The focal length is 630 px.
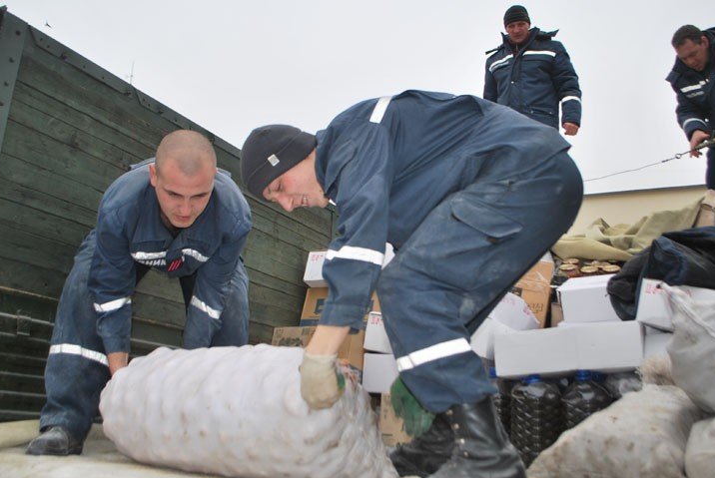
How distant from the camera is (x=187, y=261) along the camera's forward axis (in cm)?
272

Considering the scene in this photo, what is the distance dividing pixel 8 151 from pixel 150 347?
46.4 inches

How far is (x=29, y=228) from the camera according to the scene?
270 cm

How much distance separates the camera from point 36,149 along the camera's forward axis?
8.94 ft

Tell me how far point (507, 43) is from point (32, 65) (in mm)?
3204

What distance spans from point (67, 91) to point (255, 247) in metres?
1.47

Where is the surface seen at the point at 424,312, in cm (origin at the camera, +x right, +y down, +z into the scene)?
(17, 18, 154)

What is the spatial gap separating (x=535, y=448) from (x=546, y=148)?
5.07 ft

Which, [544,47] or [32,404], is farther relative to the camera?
[544,47]

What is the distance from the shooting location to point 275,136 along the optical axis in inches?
75.0

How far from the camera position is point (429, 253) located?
62.3 inches

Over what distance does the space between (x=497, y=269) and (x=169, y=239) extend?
1.49 m

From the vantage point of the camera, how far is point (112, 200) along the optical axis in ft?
8.04

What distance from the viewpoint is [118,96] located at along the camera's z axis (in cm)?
317

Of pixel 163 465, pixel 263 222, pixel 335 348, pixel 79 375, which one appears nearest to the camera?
pixel 335 348

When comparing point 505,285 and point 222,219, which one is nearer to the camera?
point 505,285

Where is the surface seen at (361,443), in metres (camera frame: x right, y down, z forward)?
(0.01, 0.56, 1.73)

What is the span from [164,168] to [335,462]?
4.24 ft

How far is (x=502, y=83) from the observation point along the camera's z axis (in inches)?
178

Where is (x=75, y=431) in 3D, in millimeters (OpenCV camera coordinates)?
(-1023, 698, 2305)

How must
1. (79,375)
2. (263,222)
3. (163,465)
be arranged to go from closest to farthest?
1. (163,465)
2. (79,375)
3. (263,222)

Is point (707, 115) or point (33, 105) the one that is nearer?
point (33, 105)

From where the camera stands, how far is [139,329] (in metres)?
3.18
